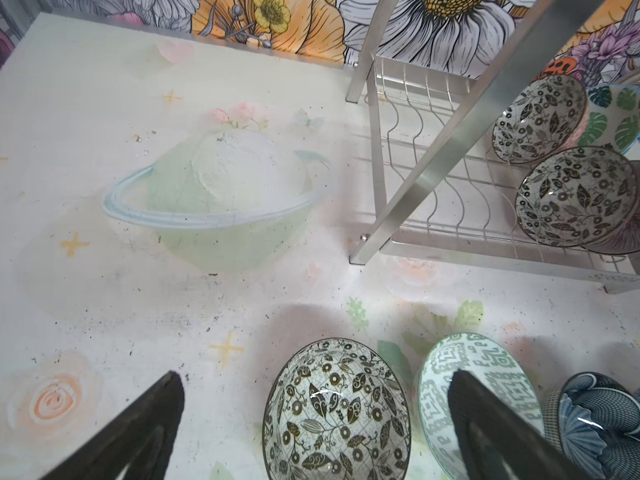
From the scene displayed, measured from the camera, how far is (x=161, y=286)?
28.1cm

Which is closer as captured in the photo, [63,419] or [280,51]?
[63,419]

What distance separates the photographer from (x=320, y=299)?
31.0cm

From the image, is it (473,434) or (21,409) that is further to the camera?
(21,409)

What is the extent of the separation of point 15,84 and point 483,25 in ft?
2.270

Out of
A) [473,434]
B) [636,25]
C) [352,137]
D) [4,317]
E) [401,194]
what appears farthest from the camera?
[636,25]

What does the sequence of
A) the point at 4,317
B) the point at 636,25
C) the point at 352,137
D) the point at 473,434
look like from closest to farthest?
1. the point at 473,434
2. the point at 4,317
3. the point at 352,137
4. the point at 636,25

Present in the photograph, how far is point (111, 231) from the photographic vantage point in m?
0.292

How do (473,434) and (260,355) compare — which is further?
(260,355)

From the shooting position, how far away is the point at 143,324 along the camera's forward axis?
10.43 inches

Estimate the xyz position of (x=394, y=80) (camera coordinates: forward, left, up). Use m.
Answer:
(0.427, -0.116, 0.236)

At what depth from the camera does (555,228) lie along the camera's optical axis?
371 mm

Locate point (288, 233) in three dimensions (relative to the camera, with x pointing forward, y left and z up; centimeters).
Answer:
(33.4, 3.8, 0.9)

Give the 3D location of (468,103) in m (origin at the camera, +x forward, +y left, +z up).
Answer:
(0.148, -0.081, 0.070)

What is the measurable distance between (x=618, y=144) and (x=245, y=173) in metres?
0.524

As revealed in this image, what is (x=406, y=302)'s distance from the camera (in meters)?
0.329

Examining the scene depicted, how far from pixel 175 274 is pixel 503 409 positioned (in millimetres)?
293

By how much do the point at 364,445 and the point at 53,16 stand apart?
0.660 m

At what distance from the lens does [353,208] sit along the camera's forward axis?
36.7 centimetres

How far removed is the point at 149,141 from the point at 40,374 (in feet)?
0.821

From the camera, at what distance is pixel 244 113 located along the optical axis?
0.393 meters

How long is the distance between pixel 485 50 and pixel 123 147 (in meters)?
0.610

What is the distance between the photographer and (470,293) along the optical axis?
352mm
